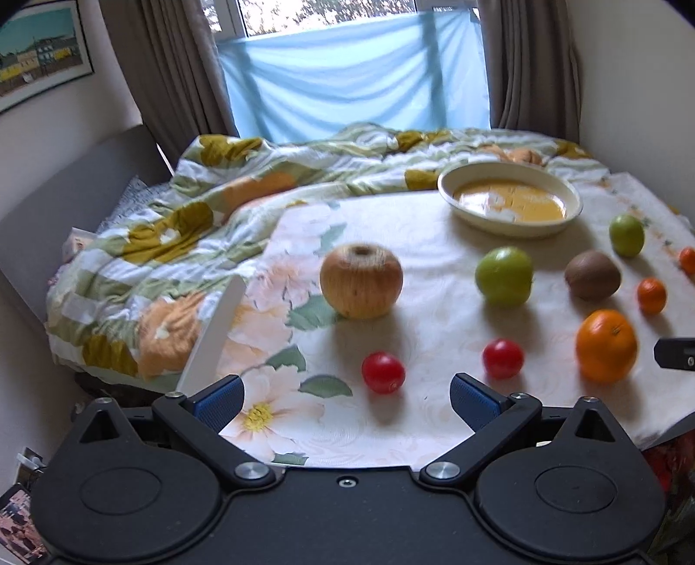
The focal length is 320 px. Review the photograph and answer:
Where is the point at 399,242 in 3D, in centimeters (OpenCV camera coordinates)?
(6.0, -7.1, 36.9)

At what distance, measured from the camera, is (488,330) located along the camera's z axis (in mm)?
257

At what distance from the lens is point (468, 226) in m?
0.370

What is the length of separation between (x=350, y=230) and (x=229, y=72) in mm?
1509

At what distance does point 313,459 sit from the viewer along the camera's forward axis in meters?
0.203

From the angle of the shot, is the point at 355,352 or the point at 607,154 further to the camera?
the point at 607,154

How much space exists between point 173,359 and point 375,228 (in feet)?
1.634

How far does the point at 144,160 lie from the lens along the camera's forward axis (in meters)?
1.247

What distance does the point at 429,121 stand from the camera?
1.416m

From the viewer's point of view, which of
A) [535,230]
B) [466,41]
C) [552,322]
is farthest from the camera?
[466,41]

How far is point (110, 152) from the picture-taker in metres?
1.038

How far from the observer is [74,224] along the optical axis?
853mm

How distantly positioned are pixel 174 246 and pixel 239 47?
1.143m

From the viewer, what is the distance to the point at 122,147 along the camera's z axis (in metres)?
1.103

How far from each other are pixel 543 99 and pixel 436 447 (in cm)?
163.5

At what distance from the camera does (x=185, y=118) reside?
4.034ft

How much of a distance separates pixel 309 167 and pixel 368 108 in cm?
73.3

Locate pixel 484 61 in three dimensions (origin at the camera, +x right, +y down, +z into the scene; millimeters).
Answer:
(637, -1120, 1089)

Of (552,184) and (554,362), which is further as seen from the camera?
(552,184)

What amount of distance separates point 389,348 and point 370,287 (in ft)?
0.175

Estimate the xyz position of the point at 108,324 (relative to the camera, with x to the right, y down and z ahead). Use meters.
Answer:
(-0.637, 0.054, 0.692)

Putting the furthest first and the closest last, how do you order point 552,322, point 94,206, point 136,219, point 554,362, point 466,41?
1. point 466,41
2. point 94,206
3. point 136,219
4. point 552,322
5. point 554,362

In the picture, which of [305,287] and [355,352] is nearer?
[355,352]
